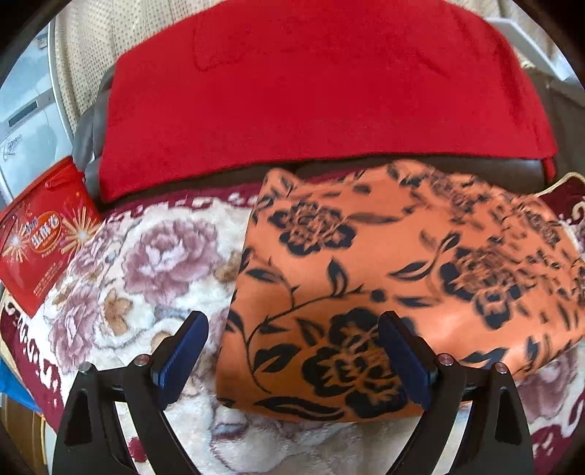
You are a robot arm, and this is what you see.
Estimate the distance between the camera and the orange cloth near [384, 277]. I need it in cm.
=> approx. 14.8cm
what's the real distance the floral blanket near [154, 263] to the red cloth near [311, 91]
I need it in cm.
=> approx. 37.9cm
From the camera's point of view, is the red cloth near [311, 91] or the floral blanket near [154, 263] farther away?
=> the red cloth
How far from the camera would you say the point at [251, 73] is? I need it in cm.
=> approx. 33.6cm
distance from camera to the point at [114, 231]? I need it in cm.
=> approx. 32.7cm
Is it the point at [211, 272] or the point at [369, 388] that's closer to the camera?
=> the point at [369, 388]
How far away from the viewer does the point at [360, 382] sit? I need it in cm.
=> approx. 10.5cm
